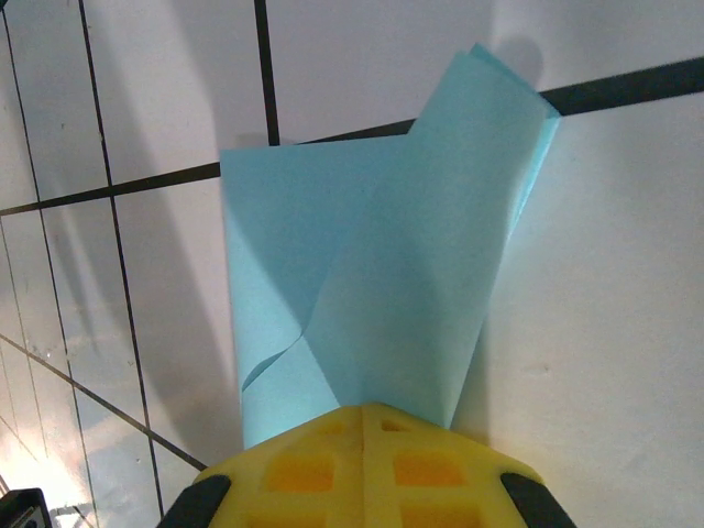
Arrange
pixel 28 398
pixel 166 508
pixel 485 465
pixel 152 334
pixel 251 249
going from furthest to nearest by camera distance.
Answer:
pixel 28 398 > pixel 166 508 > pixel 152 334 > pixel 251 249 > pixel 485 465

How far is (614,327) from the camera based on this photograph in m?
0.060

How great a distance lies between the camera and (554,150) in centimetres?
6.2

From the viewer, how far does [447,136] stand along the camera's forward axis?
0.068 meters

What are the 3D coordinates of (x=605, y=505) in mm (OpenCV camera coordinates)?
(38, 36, 65)

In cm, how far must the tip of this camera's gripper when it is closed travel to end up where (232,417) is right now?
5.7

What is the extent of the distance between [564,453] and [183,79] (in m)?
0.127

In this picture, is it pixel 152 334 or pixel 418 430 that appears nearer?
pixel 418 430

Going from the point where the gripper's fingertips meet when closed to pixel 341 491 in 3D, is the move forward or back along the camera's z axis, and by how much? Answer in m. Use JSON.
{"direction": "back", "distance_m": 0.033}

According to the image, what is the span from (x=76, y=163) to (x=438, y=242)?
0.179 meters

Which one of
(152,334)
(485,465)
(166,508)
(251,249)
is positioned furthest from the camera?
(166,508)

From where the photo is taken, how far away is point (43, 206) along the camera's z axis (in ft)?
0.746

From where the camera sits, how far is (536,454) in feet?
0.233

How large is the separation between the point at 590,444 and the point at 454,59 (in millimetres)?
63

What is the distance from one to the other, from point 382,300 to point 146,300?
0.114 m

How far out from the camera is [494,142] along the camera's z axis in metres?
0.065

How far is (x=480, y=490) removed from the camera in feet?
0.194

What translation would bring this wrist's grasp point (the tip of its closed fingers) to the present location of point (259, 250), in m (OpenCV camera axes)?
(-0.025, -0.039, 0.013)

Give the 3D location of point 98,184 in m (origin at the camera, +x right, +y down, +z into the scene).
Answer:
(-0.102, -0.034, 0.173)

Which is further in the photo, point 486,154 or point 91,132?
point 91,132

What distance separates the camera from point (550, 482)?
70 mm

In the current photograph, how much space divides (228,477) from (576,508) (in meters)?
0.055

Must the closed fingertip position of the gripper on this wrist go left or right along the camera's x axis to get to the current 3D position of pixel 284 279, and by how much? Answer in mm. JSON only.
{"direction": "left", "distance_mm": 18}

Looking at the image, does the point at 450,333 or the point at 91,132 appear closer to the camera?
the point at 450,333

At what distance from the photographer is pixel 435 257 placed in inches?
2.88

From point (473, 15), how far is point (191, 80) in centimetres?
8.2

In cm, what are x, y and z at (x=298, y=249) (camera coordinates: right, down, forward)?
(-1.2, -0.4, 9.7)
